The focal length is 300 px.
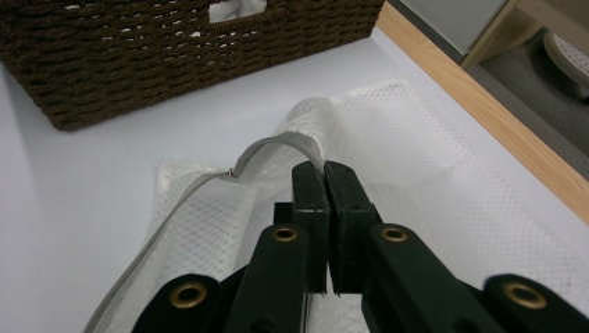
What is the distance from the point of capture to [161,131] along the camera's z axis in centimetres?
28.4

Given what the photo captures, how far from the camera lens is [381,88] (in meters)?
0.354

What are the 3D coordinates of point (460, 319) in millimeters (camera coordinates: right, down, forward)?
(26, 24, 47)

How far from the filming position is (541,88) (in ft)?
4.587

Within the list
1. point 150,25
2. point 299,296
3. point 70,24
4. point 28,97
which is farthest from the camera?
point 28,97

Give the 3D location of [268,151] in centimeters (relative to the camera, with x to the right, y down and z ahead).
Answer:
(-2.2, -1.3, 27.0)

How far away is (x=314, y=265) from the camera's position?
0.080m

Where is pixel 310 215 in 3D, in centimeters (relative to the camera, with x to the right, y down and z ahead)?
(0.4, 1.3, 7.9)

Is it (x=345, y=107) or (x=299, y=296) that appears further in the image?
(x=345, y=107)

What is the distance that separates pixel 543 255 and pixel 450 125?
0.153m

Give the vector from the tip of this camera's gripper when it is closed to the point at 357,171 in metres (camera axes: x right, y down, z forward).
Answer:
(0.053, -0.001, 0.181)

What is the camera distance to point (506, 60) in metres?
1.474

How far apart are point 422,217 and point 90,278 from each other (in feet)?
0.898

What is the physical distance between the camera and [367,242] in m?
0.072

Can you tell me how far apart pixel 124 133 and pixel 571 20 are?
1.411 meters

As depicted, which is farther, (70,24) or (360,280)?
(70,24)

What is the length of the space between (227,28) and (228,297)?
0.266m

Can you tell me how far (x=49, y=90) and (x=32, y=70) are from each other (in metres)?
0.020

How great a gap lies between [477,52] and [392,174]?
1.329 m

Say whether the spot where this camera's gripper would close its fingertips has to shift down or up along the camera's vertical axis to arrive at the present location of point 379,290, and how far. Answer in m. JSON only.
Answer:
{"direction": "down", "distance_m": 0.021}

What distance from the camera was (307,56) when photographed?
367 millimetres

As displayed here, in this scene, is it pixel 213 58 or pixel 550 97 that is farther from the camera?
pixel 550 97

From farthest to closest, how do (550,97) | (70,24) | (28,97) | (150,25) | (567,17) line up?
(550,97) > (567,17) > (28,97) > (150,25) > (70,24)

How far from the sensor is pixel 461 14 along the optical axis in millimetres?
1280

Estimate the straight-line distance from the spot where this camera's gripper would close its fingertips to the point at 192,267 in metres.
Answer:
0.159

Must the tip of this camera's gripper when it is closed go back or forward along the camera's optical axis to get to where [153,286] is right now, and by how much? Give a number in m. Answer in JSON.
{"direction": "forward", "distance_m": 0.105}

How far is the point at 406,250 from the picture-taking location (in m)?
0.065
